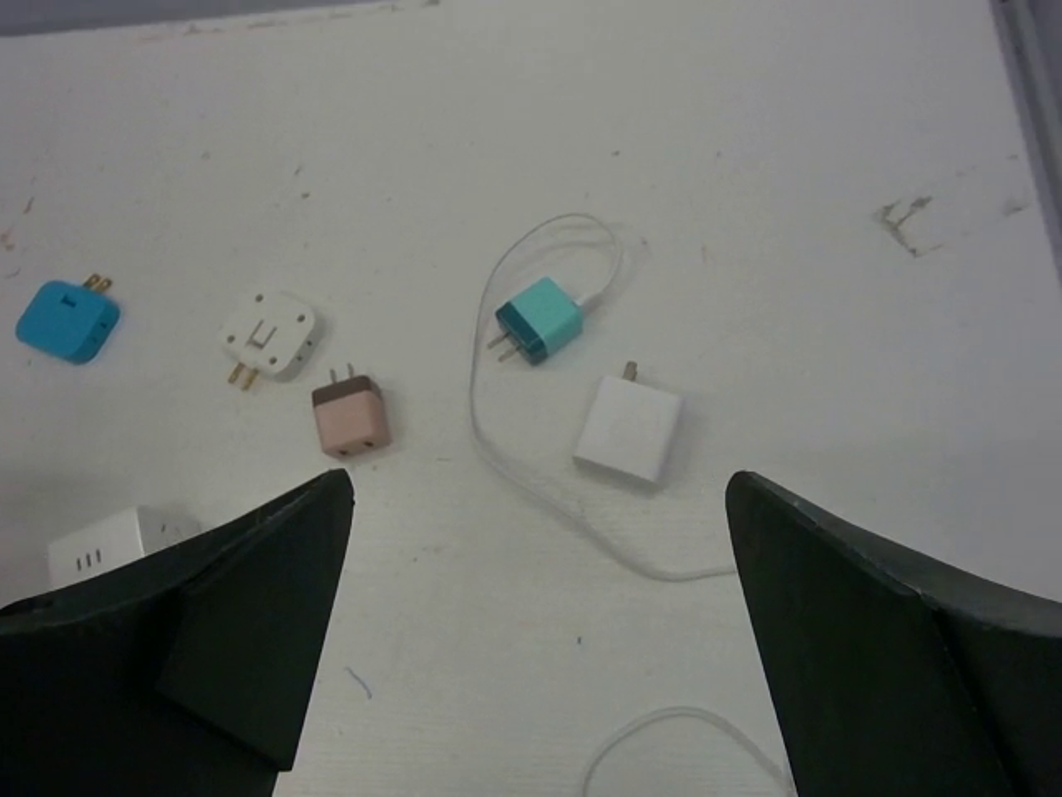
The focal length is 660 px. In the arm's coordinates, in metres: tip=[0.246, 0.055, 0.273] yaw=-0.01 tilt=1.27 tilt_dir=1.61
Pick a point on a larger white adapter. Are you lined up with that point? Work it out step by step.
Larger white adapter: at (138, 532)
Spot straight below the gripper: (605, 602)
Offset right in the picture ≈ -0.291 m
Offset up in the picture ≈ 0.042 m
Picture right, in the arm's axes = (cos(yaw), sin(yaw)) = (cos(-0.01), sin(-0.01)) = (1.000, -0.010)
Picture up, in the arm's axes = (-sin(yaw), cos(yaw)) = (0.010, 1.000)
Move = offset right · picture right + offset up · picture up = -0.291 · (1.000, -0.010) + 0.042 · (0.010, 1.000) = (-0.291, 0.045) m
Goal = tip + move = (0.246, 0.055) + (-0.291, 0.045) = (-0.045, 0.100) m
Length of the move = √((-0.291)² + 0.045²) = 0.294 m
Lined up (within 0.02 m)? 0.294 ≥ 0.02, so no
